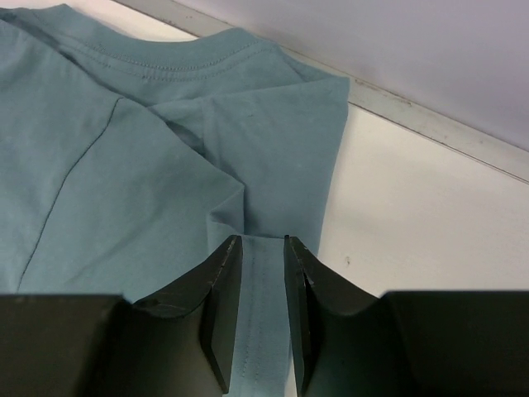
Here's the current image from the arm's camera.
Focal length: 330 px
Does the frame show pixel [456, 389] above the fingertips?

no

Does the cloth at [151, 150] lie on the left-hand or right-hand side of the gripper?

left

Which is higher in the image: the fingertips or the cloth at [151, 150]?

the cloth at [151, 150]

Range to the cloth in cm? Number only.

19.4

